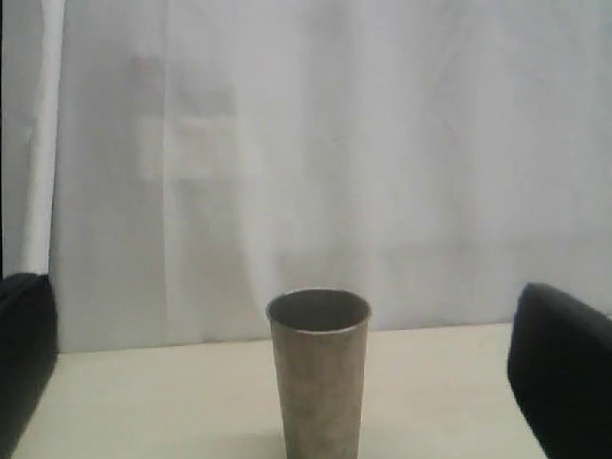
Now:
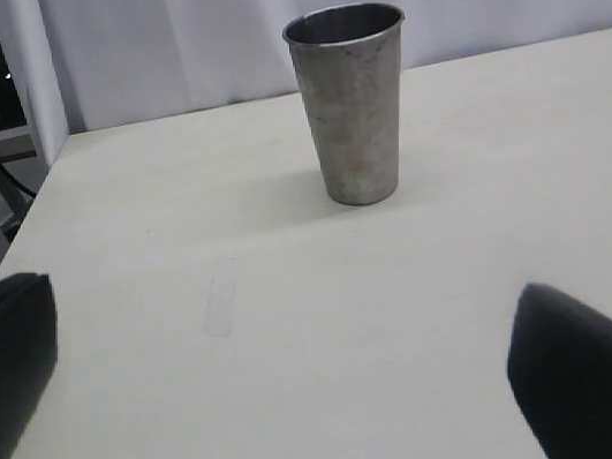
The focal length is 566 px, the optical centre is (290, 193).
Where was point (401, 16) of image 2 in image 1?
[369, 312]
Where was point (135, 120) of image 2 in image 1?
[110, 348]
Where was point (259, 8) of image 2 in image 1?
[246, 263]
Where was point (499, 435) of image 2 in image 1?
out of view
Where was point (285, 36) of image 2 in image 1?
[268, 312]
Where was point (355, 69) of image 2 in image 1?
[326, 355]
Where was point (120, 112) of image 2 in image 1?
[98, 339]
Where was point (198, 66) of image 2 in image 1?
[182, 305]
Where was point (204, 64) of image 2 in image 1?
[188, 304]
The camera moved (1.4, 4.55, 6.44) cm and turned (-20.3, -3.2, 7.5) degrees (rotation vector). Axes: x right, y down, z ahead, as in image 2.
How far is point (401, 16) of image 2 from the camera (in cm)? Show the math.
Same point in image 1: (369, 312)
Lens distortion: small
Corrected for the turn = (369, 312) rotated by (20.3, 3.2, -7.5) degrees = (403, 96)
Parallax in y = 96 - 16 = 80 px
Pixels from centre = 96 - 193 = -97 px
Depth = (focal length · move down - pixels from centre · move ahead) / parallax = (566 · 4.55 - (-97) · 6.44) / 80 = (2575.3 - (-624.68)) / 80 = 3199.98 / 80 = 40.0 cm
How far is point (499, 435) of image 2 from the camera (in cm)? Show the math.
Same point in image 1: out of view, so can't triangulate
Depth ≈ 28.2 cm
